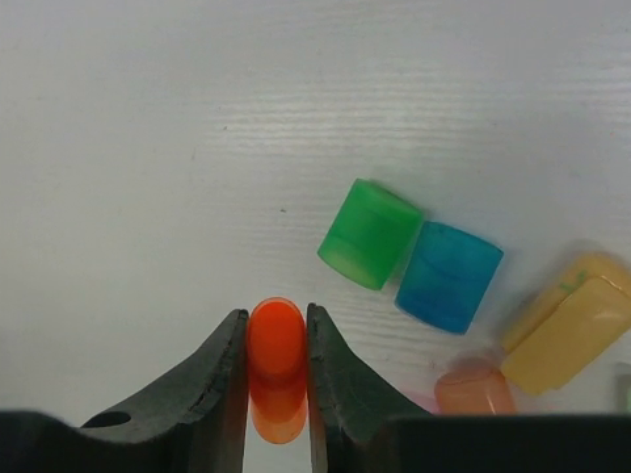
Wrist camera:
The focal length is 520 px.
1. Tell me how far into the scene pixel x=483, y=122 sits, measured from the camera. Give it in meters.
0.164 m
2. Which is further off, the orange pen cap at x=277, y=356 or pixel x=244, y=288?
pixel x=244, y=288
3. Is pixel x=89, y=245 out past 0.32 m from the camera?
no
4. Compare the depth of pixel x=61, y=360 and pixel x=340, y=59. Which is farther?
pixel x=61, y=360
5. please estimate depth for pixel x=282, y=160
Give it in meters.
0.198 m
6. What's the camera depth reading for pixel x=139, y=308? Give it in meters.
0.244 m
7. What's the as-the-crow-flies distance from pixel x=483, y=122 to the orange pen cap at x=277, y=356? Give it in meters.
0.097 m
